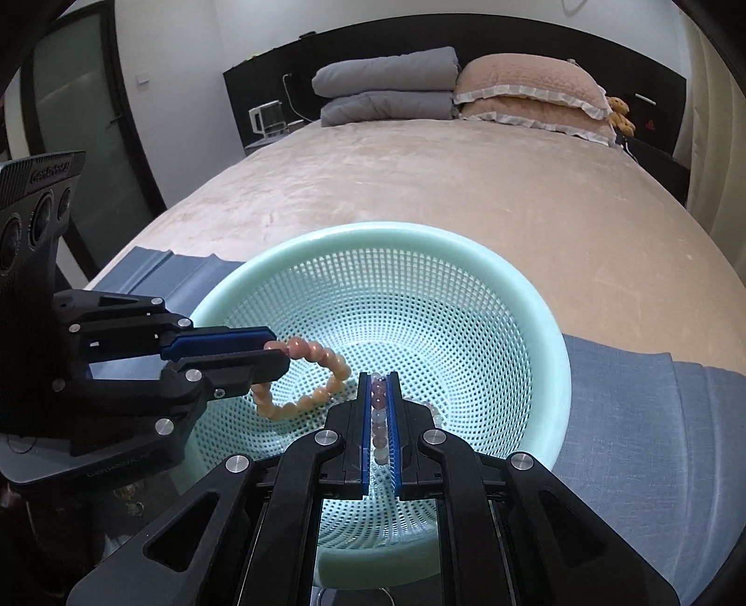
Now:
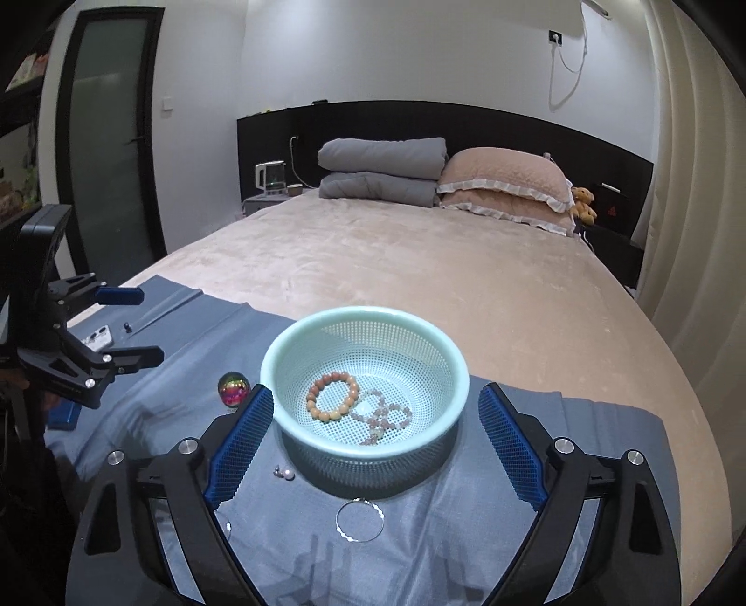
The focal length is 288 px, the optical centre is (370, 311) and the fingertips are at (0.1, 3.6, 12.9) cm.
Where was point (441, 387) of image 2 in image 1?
[504, 359]
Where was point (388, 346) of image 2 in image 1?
[404, 289]
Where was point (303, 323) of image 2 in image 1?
[261, 260]
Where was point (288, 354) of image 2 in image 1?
[233, 313]
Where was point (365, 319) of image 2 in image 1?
[365, 242]
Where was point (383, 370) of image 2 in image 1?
[398, 331]
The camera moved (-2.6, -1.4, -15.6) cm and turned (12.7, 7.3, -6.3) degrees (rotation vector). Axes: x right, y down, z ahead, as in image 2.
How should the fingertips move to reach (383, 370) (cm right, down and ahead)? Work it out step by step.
In image 1: (398, 331)
Lens distortion: small
Corrected for the turn = (398, 331) rotated by (-12.7, -7.3, 6.3) degrees = (355, 398)
Shift in x = 355 − 383 = -28 px
Pixels from centre = 355 − 370 = -15 px
Depth = (focal length × move right − pixels from centre × move ahead) ÷ shift = (288 × (-2.6) − (-15) × (-15.6)) ÷ (-28) = (-748.8 − 234) ÷ (-28) = -982.8 ÷ (-28) = 35.1 cm
Right of the camera ≈ 1.6 cm
Down from the camera ≈ 7.4 cm
Offset = (right, down, depth) − fingertips = (1.6, 7.4, 35.1) − (0.1, 3.6, 12.9) = (1.5, 3.8, 22.2) cm
If I closed now, would that point be between the fingertips? no
